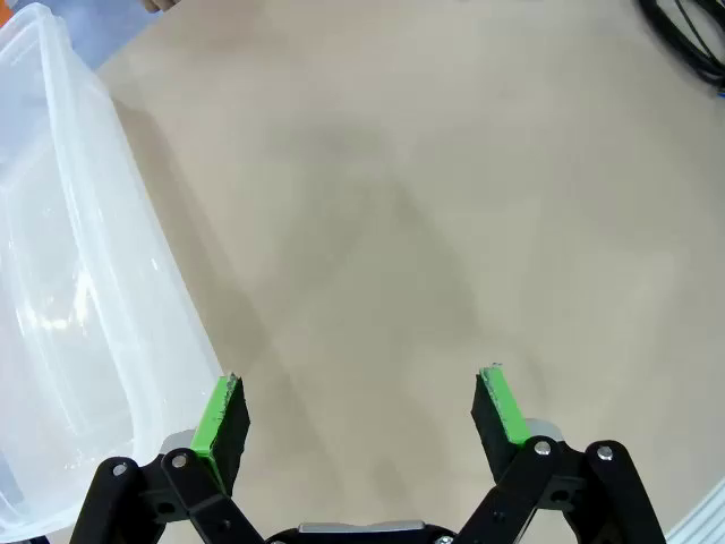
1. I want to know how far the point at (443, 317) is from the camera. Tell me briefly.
The point at (443, 317) lies at roughly 23.8 centimeters from the camera.
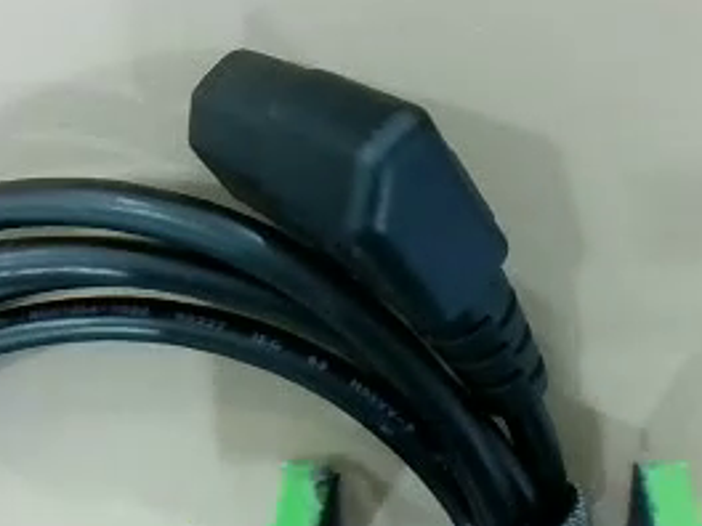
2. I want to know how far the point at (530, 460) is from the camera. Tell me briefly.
The point at (530, 460) lies at roughly 13.7 centimeters from the camera.
